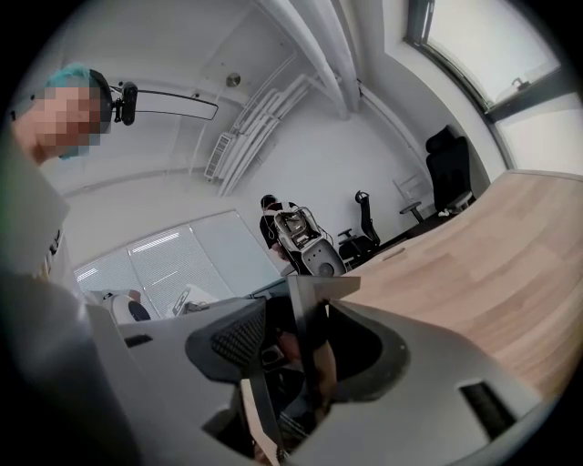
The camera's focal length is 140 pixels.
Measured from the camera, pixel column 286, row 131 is 213.4 cm away.
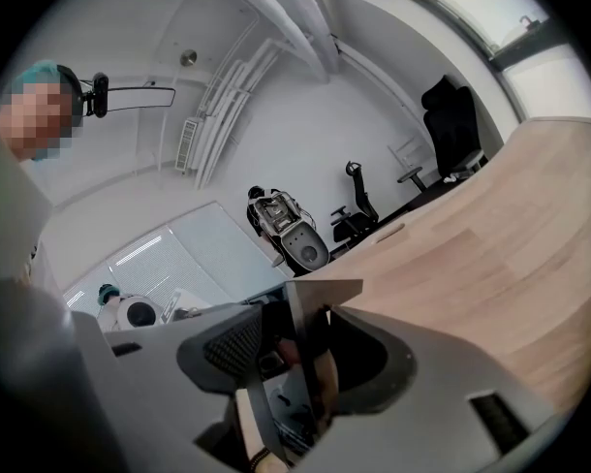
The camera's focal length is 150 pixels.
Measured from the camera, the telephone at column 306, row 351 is 7.9 cm away.
